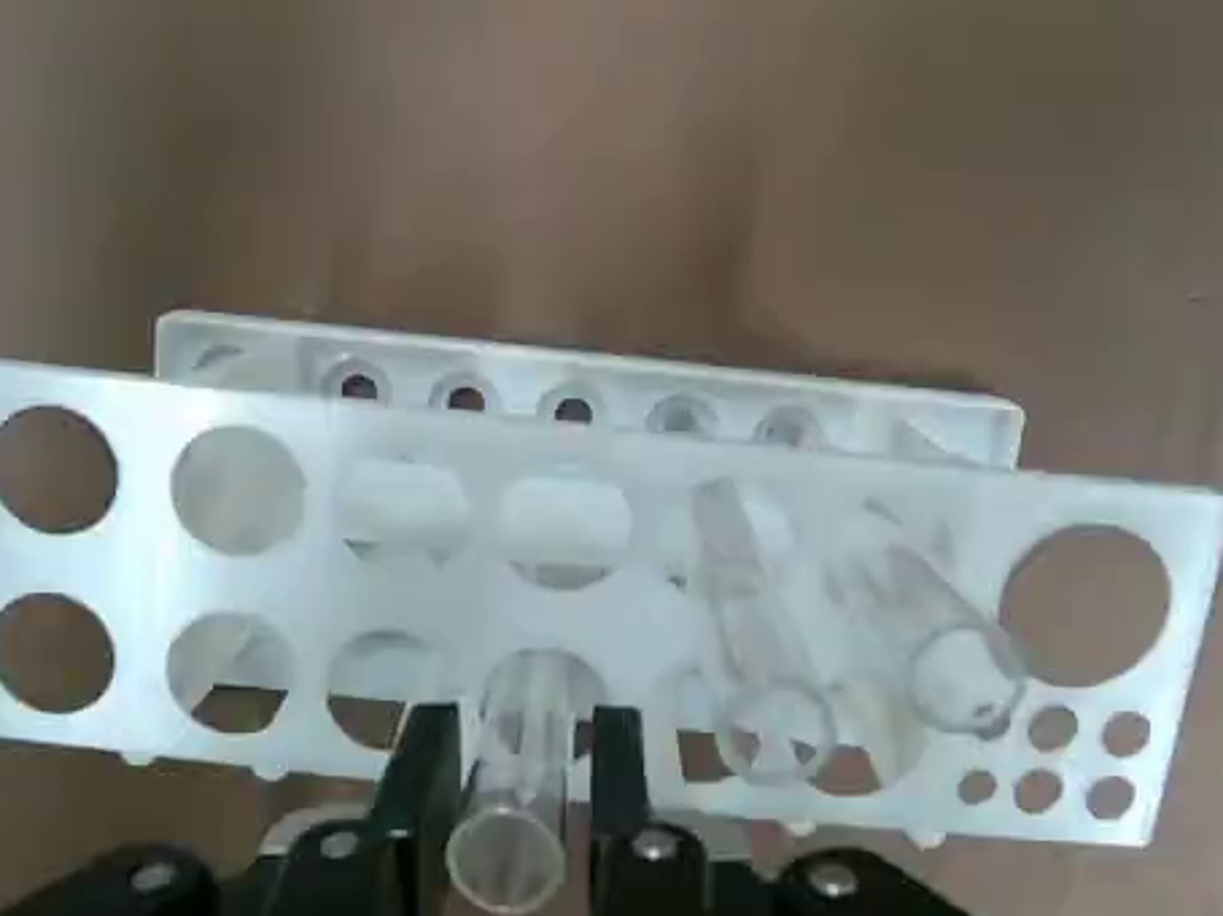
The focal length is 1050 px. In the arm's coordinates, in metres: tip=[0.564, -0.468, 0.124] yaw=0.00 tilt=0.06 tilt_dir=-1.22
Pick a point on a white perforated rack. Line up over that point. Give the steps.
White perforated rack: at (583, 575)
Spot straight below the gripper: (528, 762)
Offset right in the image ≈ 0.009 m
Offset up in the image ≈ 0.020 m
Image right, in the arm's axes = (cos(yaw), sin(yaw)) = (cos(0.00), sin(0.00)) = (1.000, 0.000)
Image up, in the arm's axes = (-sin(yaw), cos(yaw)) = (0.000, 1.000)
Move = offset right × image right + offset up × image up = 0.009 × (1.000, 0.000) + 0.020 × (0.000, 1.000) = (0.009, 0.020) m
Target = tip + move = (0.564, -0.468) + (0.009, 0.020) = (0.573, -0.448) m
Distance to move = √(0.009² + 0.020²) = 0.022 m
Lined up before moving (within 0.02 m)? 0.022 ≥ 0.02, so no
